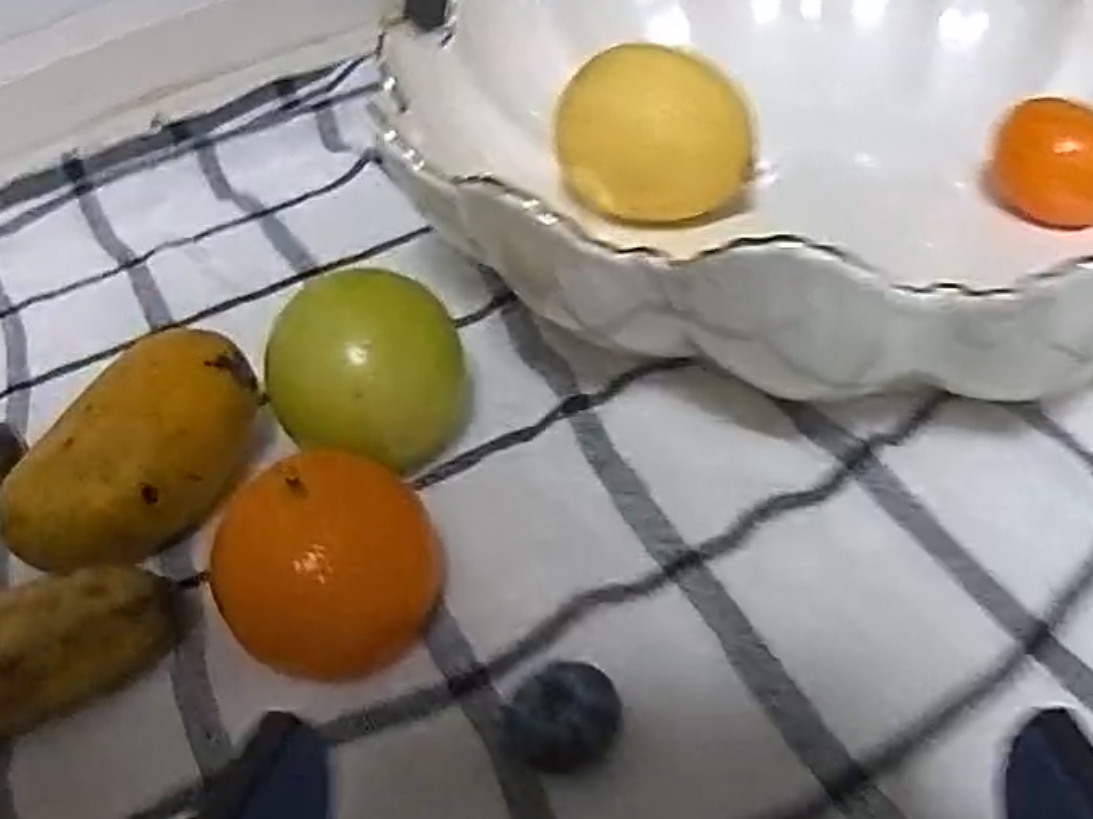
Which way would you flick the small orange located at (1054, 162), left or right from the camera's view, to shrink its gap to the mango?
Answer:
Left.
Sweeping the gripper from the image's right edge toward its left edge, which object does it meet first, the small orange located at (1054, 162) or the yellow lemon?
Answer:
The small orange.
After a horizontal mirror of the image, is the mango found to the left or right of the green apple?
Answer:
Right.
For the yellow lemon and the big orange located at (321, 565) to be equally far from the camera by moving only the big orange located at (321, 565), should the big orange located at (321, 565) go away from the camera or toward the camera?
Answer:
Away from the camera.
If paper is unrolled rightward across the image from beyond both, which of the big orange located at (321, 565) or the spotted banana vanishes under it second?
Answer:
The big orange.
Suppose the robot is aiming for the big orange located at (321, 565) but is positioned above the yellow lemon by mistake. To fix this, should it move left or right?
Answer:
Left.
